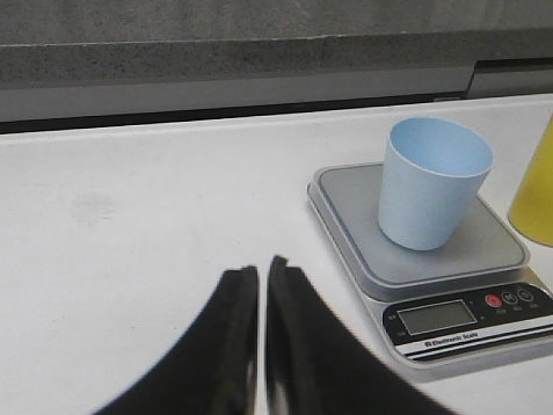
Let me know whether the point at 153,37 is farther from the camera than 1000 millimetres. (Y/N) N
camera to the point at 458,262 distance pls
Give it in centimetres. Approx. 44.1 centimetres
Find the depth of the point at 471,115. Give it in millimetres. Approx. 701 millimetres
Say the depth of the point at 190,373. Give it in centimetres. Approx. 7.8 centimetres
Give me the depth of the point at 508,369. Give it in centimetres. Approx. 41.7 centimetres
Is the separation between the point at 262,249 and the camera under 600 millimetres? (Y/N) Y
